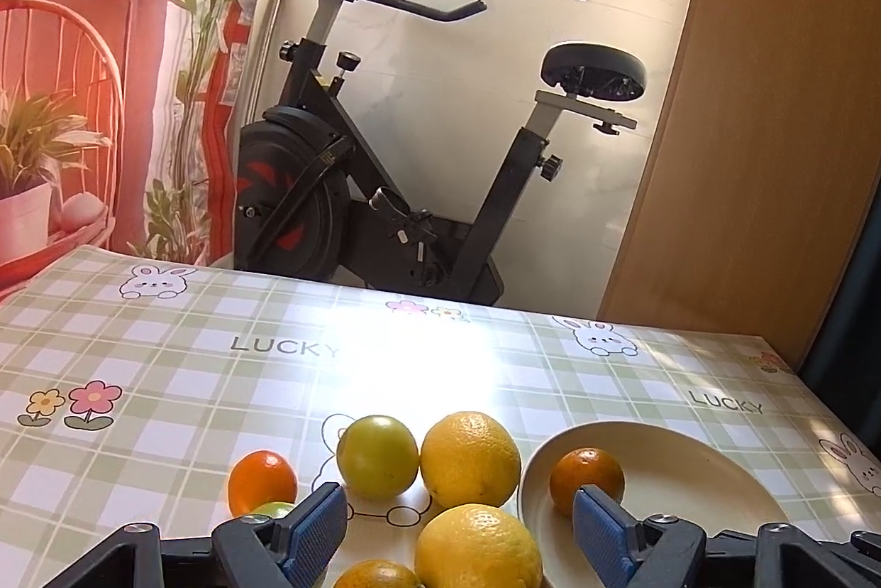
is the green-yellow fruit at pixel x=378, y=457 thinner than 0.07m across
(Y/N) Y
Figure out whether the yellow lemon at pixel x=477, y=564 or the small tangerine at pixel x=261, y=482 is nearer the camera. the yellow lemon
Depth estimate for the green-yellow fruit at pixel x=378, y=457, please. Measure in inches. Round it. 11in
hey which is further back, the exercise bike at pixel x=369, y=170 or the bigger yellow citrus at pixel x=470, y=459 the exercise bike
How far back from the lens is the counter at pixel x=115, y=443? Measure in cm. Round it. 28cm
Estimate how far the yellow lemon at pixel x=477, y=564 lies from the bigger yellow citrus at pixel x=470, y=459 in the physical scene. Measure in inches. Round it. 3in
